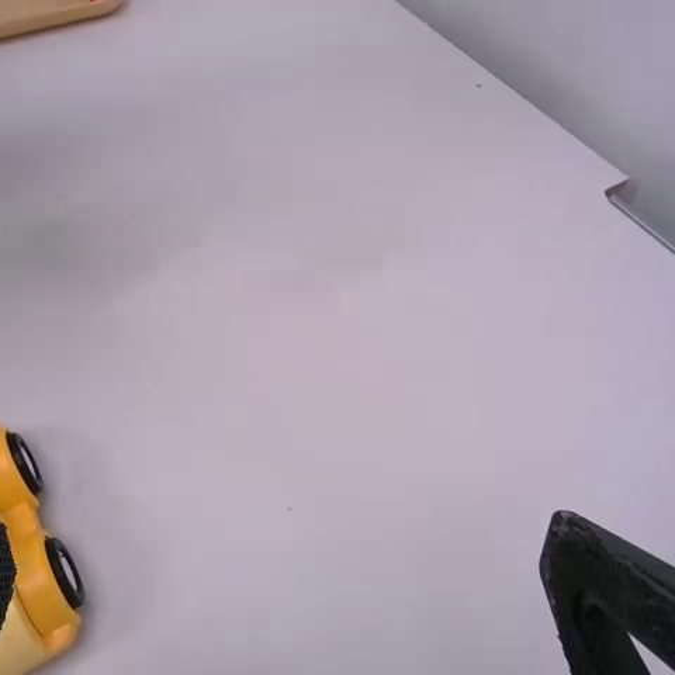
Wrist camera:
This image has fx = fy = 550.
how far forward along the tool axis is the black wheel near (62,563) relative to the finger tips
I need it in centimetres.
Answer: 7.2cm
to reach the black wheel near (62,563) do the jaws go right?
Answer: no
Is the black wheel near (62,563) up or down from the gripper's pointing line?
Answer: down
